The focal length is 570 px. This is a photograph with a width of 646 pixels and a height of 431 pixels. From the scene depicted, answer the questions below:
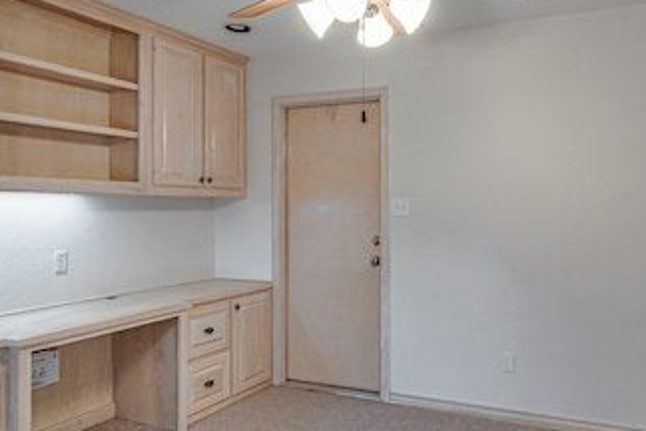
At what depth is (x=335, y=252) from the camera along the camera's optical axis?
4.06 m

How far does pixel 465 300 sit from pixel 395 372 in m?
0.69

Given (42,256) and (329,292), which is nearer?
(42,256)

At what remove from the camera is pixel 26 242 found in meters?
3.25

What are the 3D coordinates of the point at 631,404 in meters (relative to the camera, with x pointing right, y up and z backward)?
(1.72, -1.05, -2.97)

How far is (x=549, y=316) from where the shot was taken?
10.5 feet

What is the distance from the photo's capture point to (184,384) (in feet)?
11.1

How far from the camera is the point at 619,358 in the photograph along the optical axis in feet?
9.86

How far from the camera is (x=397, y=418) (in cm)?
348

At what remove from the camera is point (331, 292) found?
408 cm

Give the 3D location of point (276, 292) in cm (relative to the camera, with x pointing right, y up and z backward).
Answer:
(-31, -55, -419)

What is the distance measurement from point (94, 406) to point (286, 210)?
5.67 feet

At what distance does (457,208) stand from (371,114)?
910mm

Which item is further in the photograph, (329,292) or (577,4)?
(329,292)

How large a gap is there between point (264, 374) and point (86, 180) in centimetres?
177

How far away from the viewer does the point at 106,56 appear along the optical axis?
11.8ft

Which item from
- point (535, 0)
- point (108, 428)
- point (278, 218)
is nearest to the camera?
point (535, 0)

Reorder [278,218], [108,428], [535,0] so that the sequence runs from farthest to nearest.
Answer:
1. [278,218]
2. [108,428]
3. [535,0]

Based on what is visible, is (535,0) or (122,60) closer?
(535,0)

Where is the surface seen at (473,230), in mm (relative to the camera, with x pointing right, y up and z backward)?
(948, -92, -3432)

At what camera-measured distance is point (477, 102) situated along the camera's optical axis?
3405 mm

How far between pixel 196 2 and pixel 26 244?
158cm

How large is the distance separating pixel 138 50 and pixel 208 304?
61.6 inches
